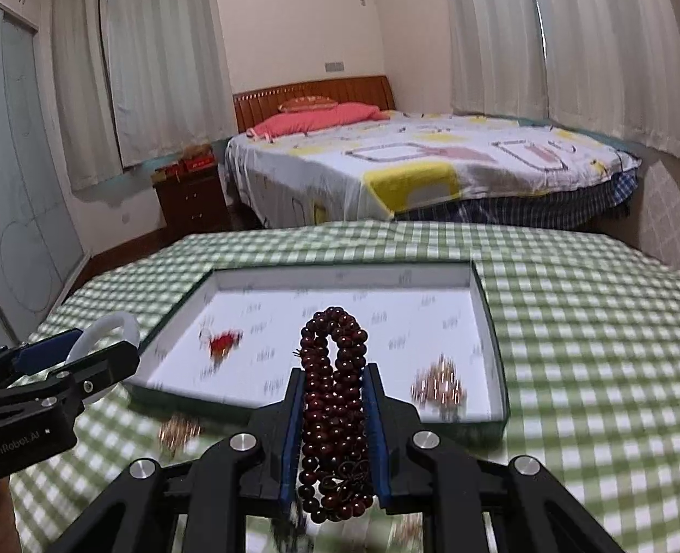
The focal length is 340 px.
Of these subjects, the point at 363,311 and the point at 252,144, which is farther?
the point at 252,144

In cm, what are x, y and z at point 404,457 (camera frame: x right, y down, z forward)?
(1.5, 4.2, 6.9)

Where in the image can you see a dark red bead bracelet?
(334, 413)

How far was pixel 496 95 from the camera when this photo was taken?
5.289 ft

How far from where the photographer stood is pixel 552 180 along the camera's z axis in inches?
31.89

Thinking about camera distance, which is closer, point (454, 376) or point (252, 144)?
point (454, 376)

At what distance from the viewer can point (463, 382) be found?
24.8 centimetres

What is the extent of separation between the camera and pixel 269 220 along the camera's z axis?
4.846 ft

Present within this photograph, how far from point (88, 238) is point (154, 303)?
7.981 feet

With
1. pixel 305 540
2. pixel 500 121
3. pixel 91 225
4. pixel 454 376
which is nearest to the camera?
pixel 305 540

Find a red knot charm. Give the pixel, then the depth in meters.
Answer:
[225, 342], 0.319 meters

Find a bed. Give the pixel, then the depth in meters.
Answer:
(423, 167), 0.653 meters

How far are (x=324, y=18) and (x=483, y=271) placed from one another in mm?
2882

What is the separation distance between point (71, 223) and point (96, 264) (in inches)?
15.79

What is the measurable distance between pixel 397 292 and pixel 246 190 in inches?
65.48

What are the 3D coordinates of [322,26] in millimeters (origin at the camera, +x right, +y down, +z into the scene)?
(-136, -2134, 2252)

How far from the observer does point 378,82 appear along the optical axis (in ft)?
8.568

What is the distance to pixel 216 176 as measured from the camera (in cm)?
208.8

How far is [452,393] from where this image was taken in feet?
0.733

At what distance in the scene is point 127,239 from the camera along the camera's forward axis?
7.441 ft
